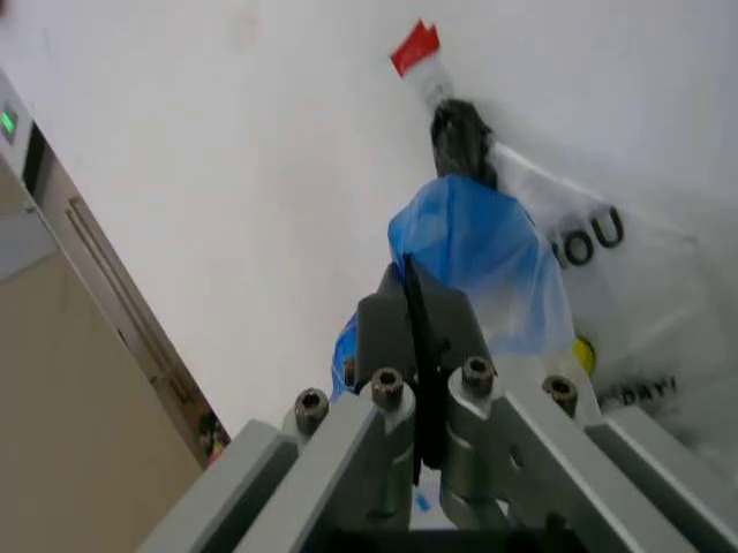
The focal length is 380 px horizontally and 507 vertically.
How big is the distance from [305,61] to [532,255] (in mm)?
442

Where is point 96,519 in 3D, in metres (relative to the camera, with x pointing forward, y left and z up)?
(1.656, 1.211, -0.809)

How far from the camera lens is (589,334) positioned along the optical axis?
401 mm

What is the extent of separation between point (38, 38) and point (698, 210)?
106.8cm

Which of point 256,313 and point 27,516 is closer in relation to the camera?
point 256,313

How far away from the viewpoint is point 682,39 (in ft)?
1.113

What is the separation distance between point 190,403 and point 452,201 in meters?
3.307

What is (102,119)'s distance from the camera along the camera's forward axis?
71.6 centimetres

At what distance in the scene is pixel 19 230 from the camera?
171.0 centimetres

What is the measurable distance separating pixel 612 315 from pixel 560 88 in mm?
186

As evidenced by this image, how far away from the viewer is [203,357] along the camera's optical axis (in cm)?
84.0

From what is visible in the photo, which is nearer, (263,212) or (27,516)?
(263,212)

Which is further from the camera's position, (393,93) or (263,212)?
(263,212)

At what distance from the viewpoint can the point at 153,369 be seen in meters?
3.124

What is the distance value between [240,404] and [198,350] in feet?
0.430

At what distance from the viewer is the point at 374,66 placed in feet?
1.537

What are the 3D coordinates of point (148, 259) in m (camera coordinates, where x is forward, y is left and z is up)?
(0.807, 0.474, 0.031)

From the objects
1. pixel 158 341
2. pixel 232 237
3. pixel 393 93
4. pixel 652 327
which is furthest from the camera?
pixel 158 341

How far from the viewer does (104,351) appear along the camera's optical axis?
1853mm

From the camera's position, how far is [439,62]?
43.4cm

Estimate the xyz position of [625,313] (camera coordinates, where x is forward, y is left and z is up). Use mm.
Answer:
(382, -267, -27)

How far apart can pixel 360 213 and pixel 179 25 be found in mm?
358

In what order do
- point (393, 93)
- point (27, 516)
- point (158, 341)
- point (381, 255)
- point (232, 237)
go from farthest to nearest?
point (158, 341) → point (27, 516) → point (232, 237) → point (381, 255) → point (393, 93)
